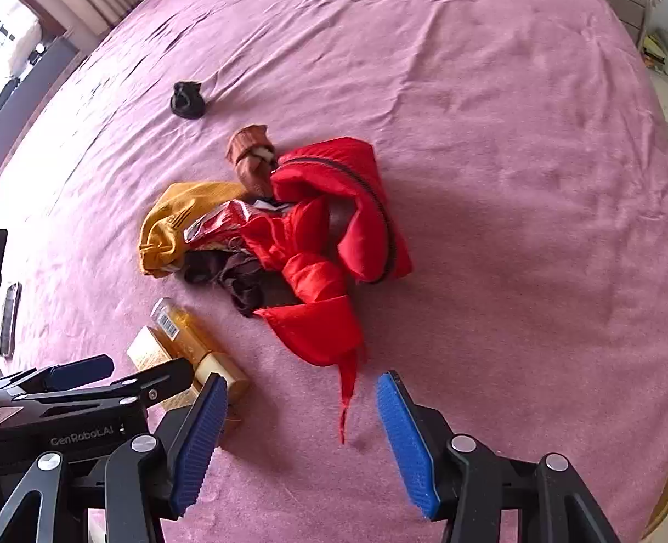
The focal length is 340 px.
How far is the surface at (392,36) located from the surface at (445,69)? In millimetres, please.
111 mm or so.
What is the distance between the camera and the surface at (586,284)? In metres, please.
Estimated at 0.221 m.
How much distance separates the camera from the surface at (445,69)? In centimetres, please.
It's about 33.8 cm away.
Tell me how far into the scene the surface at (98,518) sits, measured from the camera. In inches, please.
9.5 in from the camera.
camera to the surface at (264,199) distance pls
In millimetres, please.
The camera is 317 mm from the surface at (264,199).
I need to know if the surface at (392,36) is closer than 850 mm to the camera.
Yes
